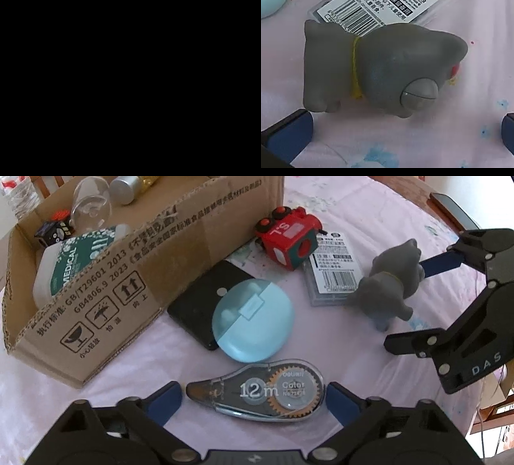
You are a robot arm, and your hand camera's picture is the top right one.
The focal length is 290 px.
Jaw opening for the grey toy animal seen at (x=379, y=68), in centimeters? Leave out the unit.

3.7

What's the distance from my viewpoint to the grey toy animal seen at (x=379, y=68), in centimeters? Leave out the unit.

11.9

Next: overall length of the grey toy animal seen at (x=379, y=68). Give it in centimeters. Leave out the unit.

6.7

